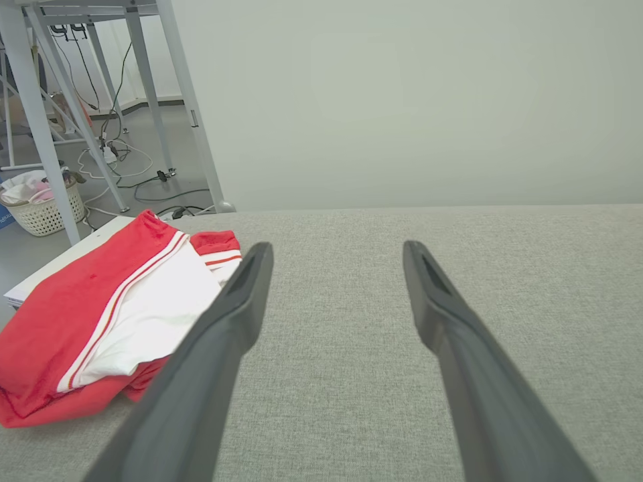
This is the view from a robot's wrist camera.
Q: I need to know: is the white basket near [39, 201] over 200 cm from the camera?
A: No
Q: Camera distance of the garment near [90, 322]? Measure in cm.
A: 26.6
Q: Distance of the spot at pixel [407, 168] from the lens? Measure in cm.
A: 64.9
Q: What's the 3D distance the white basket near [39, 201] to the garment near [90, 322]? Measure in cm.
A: 115.5
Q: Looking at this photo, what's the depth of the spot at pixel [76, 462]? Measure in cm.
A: 21.8
